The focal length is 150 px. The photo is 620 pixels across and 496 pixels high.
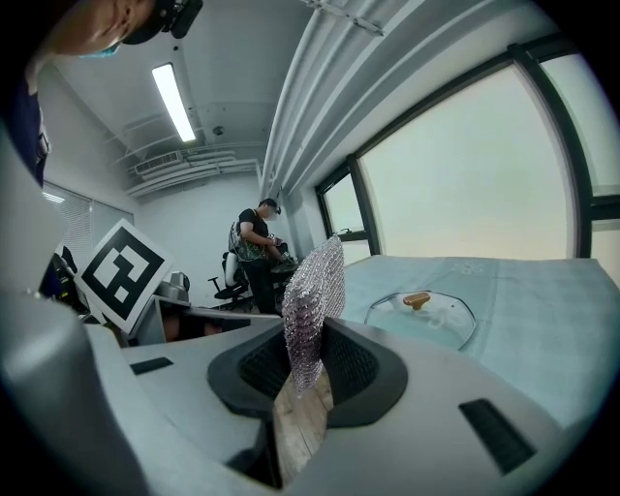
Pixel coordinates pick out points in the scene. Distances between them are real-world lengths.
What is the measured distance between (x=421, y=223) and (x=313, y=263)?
1.34m

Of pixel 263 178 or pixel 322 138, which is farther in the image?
pixel 263 178

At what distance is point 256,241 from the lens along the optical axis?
4.815 ft

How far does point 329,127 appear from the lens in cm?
119.1

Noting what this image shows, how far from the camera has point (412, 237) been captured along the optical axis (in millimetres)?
1146

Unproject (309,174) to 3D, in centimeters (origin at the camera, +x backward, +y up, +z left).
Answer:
(-187.2, 98.2, -1.3)

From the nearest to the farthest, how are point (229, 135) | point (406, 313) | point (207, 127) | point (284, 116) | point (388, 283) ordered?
point (406, 313)
point (388, 283)
point (284, 116)
point (207, 127)
point (229, 135)

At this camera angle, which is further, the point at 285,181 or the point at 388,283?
the point at 285,181

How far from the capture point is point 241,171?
2.74m

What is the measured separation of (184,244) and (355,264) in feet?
9.91

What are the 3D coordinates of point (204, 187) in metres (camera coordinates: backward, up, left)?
(-2.460, 1.196, 2.084)

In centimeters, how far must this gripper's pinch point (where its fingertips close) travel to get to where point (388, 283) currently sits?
62.7

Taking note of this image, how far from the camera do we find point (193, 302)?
2348 mm

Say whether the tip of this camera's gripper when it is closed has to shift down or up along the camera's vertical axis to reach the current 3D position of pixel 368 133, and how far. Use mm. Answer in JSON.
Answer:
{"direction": "up", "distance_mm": 1086}

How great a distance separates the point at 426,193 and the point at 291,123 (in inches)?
52.14

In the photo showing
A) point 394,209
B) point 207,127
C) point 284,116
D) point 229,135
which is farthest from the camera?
point 229,135

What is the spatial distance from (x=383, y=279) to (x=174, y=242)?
3.35 metres

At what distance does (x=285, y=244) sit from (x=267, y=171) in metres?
1.51

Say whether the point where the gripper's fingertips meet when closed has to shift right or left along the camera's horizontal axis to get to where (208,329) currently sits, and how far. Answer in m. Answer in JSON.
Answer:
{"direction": "left", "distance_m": 0.083}

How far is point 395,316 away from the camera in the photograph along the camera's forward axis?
37.2cm

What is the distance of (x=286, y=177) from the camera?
7.107ft

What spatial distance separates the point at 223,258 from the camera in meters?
2.61

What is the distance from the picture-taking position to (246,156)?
2545 millimetres

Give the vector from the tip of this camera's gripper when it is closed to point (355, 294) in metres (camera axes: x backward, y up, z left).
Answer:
(-0.488, -0.154, -0.207)

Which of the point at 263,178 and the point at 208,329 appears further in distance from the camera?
the point at 263,178

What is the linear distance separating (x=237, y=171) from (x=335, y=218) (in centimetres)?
227.9

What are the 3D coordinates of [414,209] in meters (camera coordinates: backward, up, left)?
(-1.066, 0.316, -0.899)
